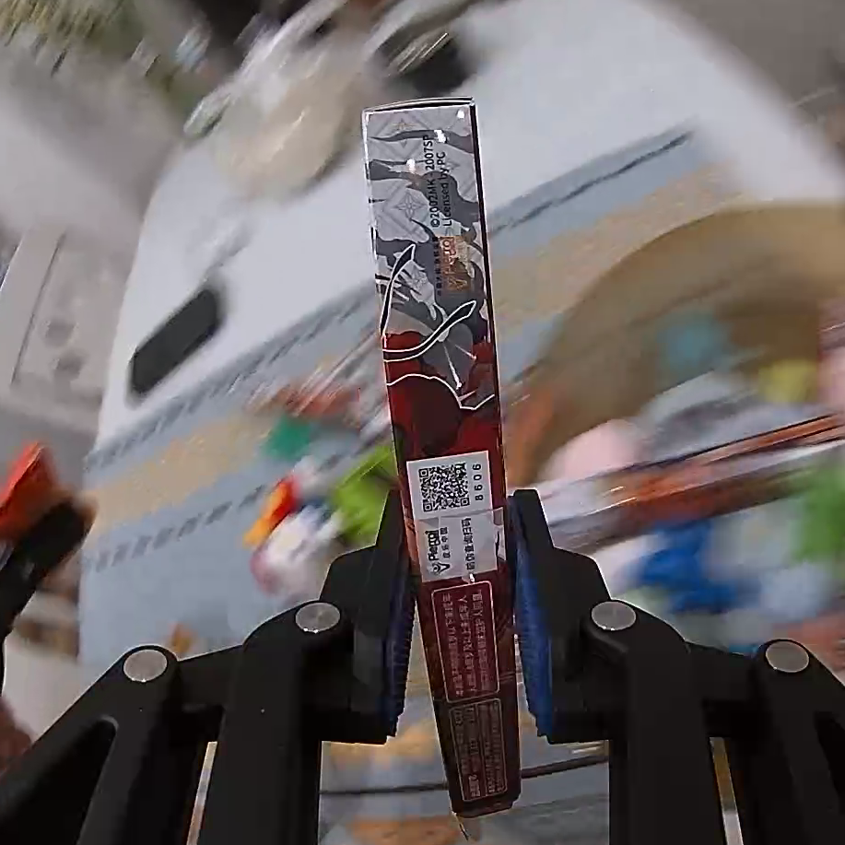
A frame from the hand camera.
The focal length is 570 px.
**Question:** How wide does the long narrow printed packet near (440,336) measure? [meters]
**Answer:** Around 0.018 m across.

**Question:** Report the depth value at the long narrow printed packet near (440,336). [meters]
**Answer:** 0.092 m, roughly.

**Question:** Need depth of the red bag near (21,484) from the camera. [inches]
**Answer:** Depth: 7.0 in.

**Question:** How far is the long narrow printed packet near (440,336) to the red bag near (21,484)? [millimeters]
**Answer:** Around 200 mm, point to point.

